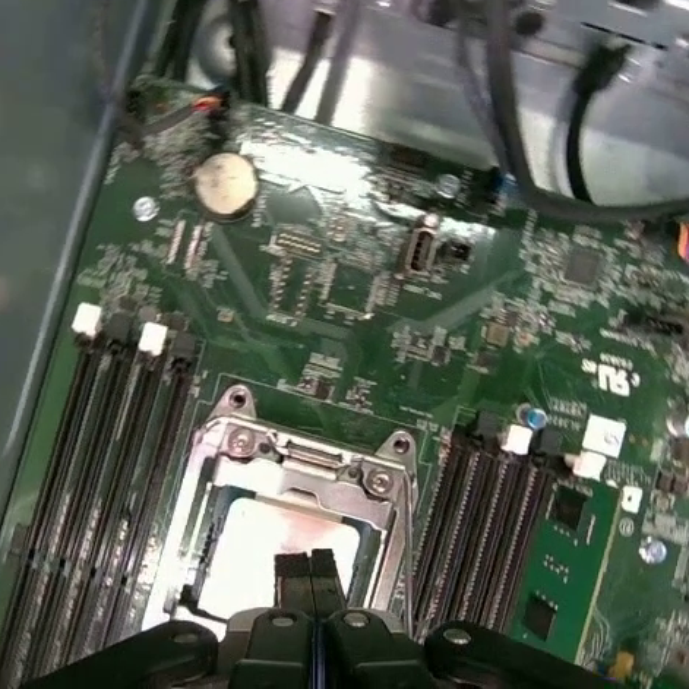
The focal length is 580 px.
**To end up at the green motherboard near (363, 280), should the cpu be nudged left or right?
A: right
B: left**
A

**In the image, is the cpu up or down from the coin battery?
A: up
B: down**
B

**Which 3D move takes the green motherboard near (363, 280) to the coin battery near (223, 186), stated as camera left/right, up/down and forward/back distances?
A: right: 46 mm, up: 29 mm and back: 7 mm
B: left: 46 mm, up: 29 mm and back: 7 mm
C: right: 46 mm, down: 29 mm and back: 7 mm
D: left: 46 mm, down: 29 mm and back: 7 mm**
B

**As seen in the frame, should the cover near (291, 455) be carried up or down to reach the green motherboard near (363, 280)?
A: down
B: up**
B

**With fingers that open to 40 mm, is the coin battery too wide for the gripper to close around it?
A: No
B: Yes**
A

